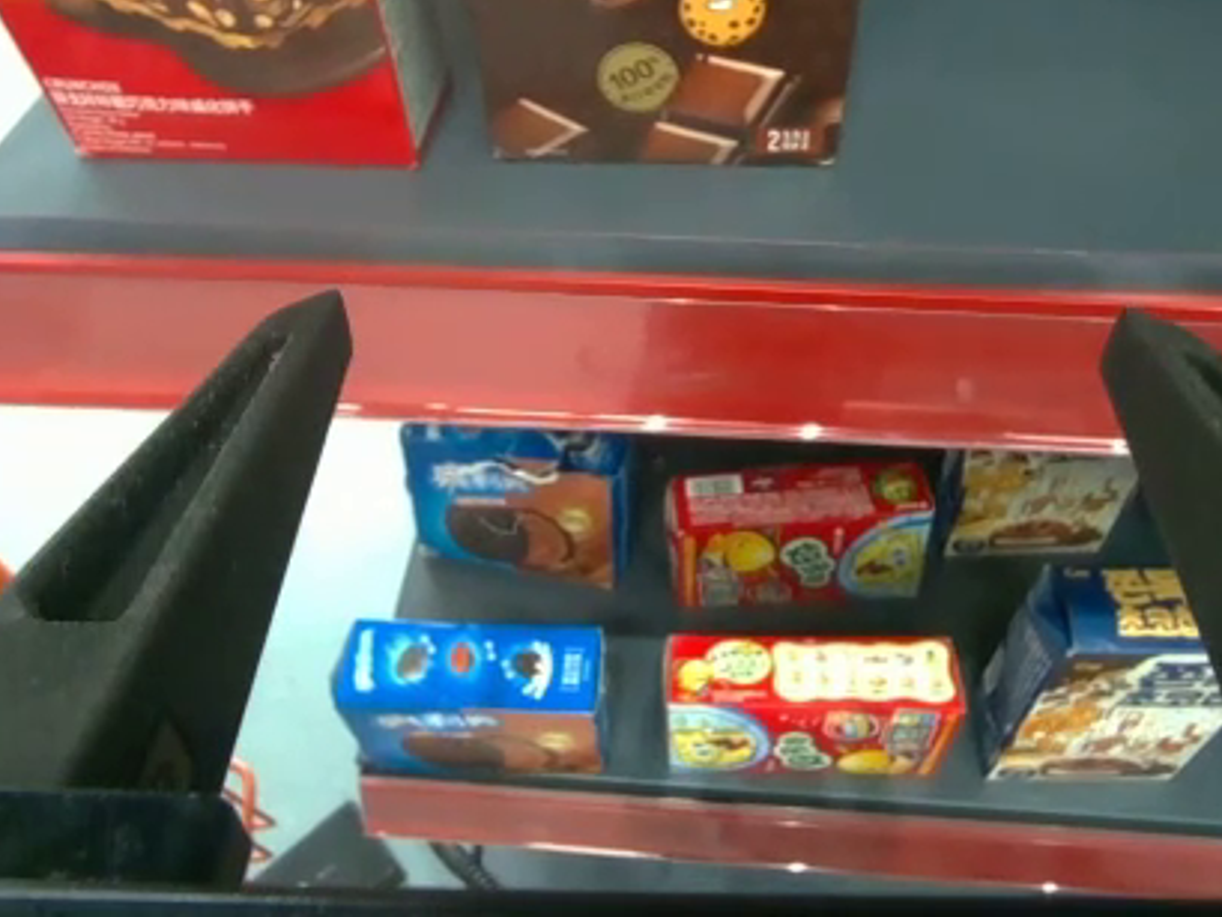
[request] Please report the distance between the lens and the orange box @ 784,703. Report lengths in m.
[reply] 0.496
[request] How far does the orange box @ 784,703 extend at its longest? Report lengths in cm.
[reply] 15.0
